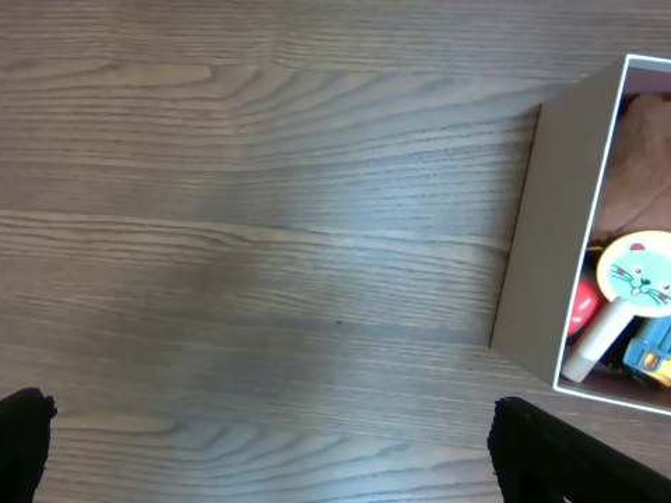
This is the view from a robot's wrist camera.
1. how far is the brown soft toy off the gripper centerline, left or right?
Best guess: 0.219 m right.
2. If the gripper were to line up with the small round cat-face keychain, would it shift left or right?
Right.
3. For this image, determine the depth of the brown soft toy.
The brown soft toy sits about 0.253 m away.
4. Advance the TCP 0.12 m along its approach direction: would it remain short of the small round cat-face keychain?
Yep
